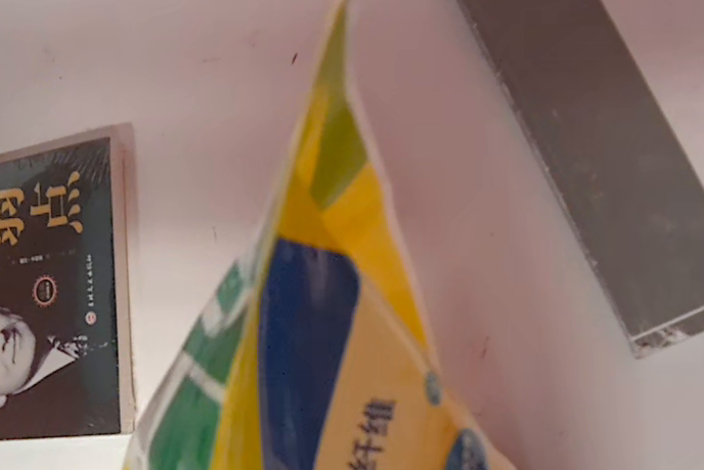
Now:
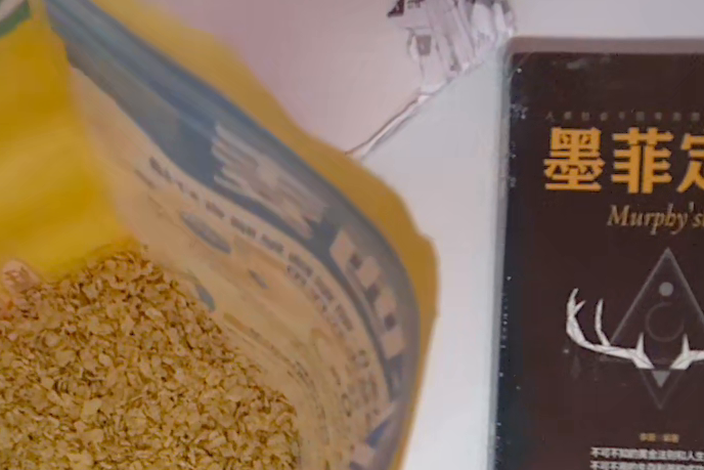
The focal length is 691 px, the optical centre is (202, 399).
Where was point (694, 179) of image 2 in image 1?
out of view
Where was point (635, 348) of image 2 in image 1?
out of view
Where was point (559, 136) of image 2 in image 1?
out of view
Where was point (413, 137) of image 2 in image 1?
out of view
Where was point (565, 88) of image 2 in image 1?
out of view
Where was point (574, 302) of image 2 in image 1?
out of view
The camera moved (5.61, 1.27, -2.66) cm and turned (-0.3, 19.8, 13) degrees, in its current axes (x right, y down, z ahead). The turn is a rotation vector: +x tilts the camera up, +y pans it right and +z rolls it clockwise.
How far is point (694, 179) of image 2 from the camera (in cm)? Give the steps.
Same point in image 1: out of view, so can't triangulate
Depth: about 32.1 cm
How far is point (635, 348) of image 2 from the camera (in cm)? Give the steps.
Same point in image 1: out of view, so can't triangulate
Depth: about 32.5 cm
